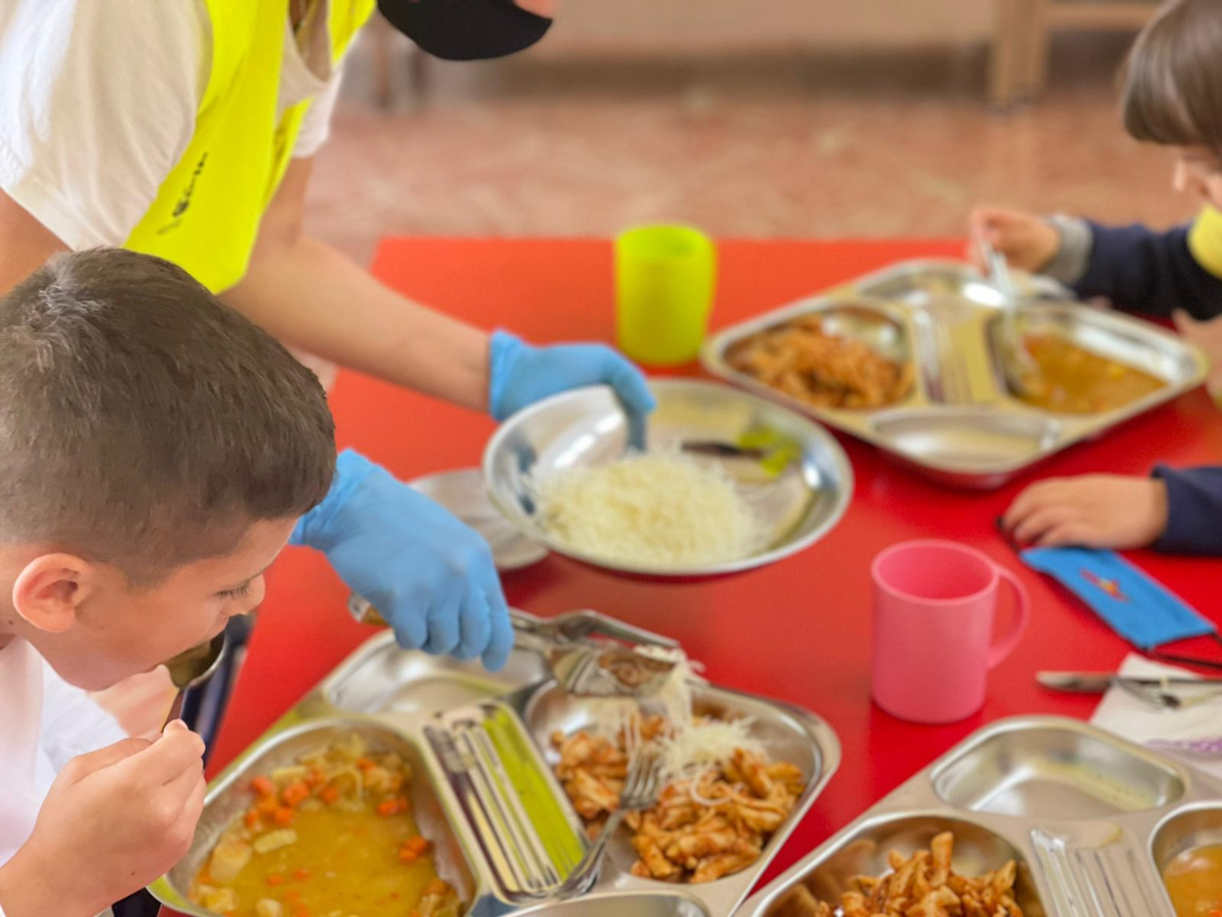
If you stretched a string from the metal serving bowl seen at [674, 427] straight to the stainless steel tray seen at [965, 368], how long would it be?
0.24 metres
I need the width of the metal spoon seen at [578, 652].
0.05 metres
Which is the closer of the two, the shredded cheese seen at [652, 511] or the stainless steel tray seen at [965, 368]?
the shredded cheese
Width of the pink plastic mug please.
0.08 metres
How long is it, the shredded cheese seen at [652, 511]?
0.14 metres
